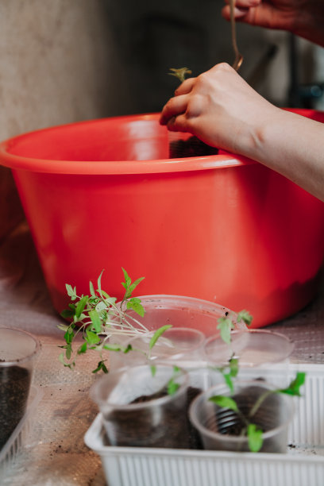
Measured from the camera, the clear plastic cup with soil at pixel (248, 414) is 21.5 in away.
